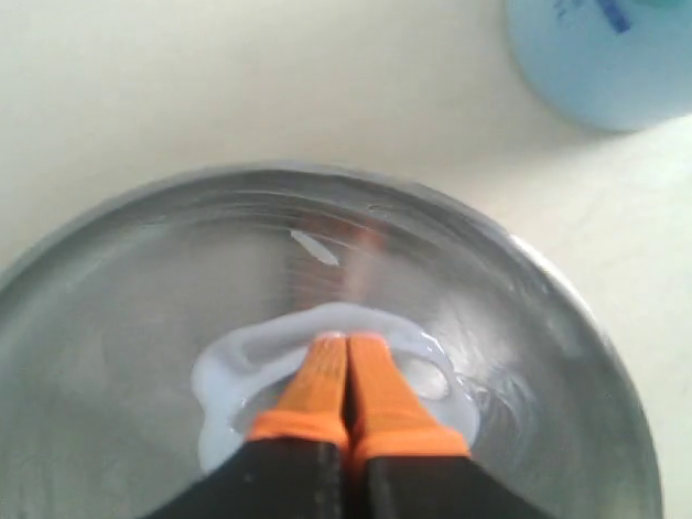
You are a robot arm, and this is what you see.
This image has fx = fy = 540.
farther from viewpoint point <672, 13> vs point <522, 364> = Point <522, 364>.
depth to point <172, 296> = 20 centimetres.
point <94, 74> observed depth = 20 centimetres.
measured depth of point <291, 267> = 20 centimetres.
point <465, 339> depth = 20 centimetres.
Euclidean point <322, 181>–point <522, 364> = 10 centimetres.
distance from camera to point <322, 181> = 19 centimetres.
